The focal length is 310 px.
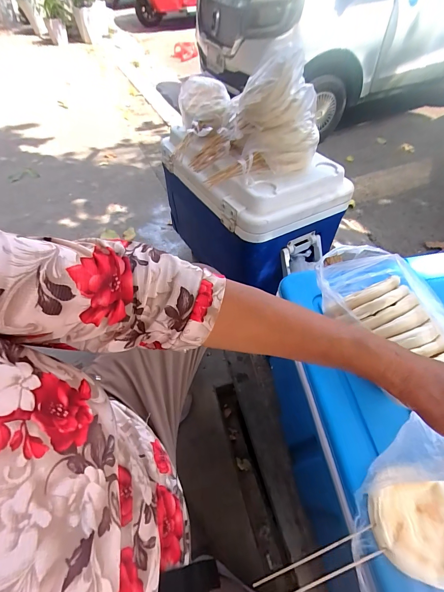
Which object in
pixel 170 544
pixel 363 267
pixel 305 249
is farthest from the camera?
pixel 305 249

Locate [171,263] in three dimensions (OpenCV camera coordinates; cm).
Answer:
(-4.6, -3.0, 27.9)

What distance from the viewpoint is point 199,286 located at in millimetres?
277

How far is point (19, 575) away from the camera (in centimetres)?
16.4

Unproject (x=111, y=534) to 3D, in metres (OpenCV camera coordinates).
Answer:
(-0.078, 0.167, 0.216)

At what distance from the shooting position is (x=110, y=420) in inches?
10.29

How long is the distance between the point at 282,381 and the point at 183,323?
0.561 meters

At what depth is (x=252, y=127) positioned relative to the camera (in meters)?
0.671

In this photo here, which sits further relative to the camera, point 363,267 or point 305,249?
point 305,249

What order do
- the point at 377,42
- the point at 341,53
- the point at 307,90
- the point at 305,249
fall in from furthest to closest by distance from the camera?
the point at 377,42, the point at 341,53, the point at 305,249, the point at 307,90

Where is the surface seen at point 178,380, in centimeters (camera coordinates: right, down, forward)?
(-7.0, 13.7, 49.9)

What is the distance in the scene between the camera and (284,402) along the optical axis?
0.756 meters

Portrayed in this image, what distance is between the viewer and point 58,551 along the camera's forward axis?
182mm

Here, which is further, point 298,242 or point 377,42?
point 377,42

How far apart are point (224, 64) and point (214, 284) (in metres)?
2.658

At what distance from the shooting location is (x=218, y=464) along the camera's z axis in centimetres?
79.2

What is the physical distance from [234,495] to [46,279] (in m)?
0.742

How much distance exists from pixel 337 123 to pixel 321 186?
196.6 centimetres

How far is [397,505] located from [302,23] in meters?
2.070

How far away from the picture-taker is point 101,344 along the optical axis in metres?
0.289

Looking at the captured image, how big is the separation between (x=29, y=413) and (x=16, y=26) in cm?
278.5

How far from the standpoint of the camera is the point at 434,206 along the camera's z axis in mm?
1645

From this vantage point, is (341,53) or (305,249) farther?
(341,53)
